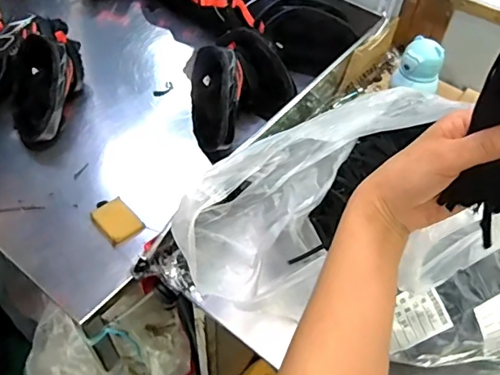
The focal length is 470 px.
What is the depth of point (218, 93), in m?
0.794
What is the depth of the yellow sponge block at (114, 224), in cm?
72.7
